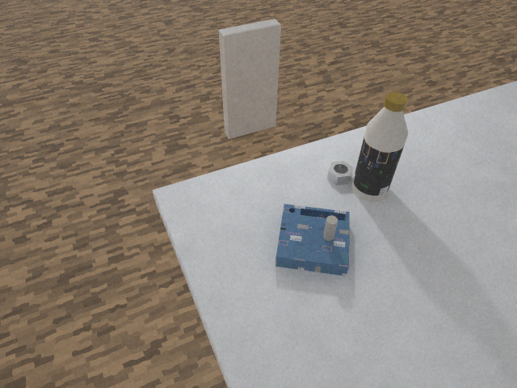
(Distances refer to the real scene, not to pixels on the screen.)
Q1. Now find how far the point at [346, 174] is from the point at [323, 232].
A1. 0.14 m

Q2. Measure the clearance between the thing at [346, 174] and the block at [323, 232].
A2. 0.08 m

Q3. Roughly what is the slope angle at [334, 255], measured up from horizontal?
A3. 0 deg

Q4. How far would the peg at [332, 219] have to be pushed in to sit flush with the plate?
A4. 0.04 m

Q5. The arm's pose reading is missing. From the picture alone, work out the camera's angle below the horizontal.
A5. 47 deg

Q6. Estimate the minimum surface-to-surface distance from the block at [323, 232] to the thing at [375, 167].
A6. 0.06 m

